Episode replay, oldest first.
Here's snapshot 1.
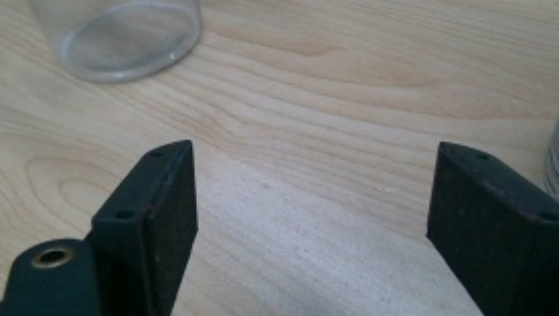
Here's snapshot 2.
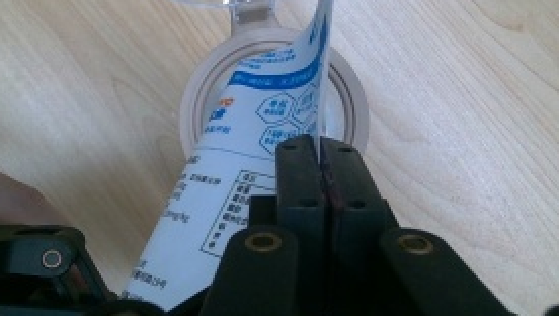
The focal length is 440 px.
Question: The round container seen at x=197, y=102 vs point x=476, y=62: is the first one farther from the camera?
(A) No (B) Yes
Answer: (A)

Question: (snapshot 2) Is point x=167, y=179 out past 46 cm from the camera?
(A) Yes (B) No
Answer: (B)

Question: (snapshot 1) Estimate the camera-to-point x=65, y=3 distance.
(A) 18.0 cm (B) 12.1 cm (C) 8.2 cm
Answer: (A)

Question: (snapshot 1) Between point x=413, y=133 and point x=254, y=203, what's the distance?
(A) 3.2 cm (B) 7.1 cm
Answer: (B)

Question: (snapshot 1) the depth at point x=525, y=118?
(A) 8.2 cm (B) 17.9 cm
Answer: (B)

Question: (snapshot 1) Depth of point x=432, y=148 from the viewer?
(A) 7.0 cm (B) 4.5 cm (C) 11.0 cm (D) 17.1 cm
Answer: (D)

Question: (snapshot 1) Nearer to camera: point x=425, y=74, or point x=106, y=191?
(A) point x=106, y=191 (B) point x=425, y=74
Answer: (A)

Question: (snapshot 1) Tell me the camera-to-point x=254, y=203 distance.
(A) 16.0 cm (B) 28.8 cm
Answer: (A)

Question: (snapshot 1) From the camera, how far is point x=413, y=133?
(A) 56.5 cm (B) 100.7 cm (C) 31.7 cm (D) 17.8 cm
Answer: (D)

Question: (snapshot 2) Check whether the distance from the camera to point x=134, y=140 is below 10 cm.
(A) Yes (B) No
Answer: (B)

